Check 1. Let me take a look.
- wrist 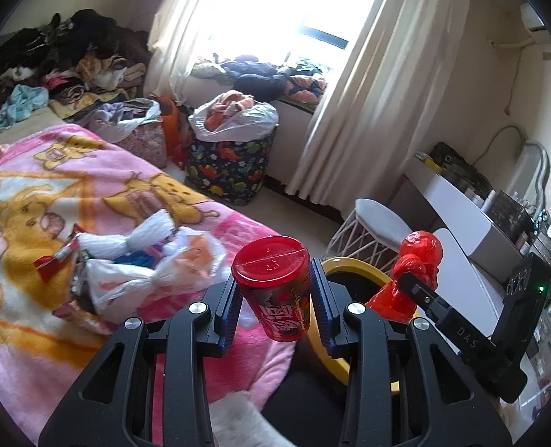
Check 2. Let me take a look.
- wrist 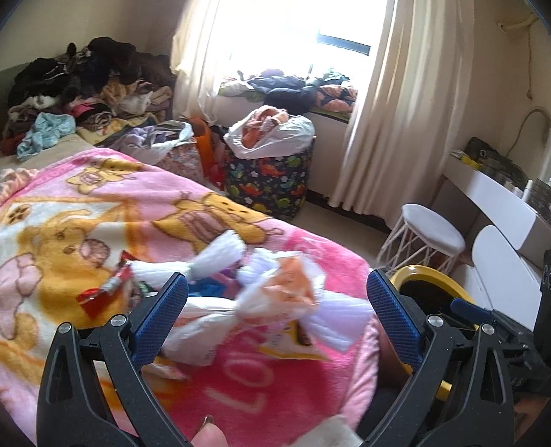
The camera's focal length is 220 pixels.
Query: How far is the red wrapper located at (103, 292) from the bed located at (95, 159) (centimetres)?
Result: 56.1 cm
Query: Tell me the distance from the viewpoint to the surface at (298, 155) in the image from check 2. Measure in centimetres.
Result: 113.6 cm
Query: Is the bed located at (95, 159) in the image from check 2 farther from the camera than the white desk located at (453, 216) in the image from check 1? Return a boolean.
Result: False
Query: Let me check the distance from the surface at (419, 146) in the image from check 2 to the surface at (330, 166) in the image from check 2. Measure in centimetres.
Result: 61.7 cm
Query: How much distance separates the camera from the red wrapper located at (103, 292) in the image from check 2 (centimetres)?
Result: 17.7 cm
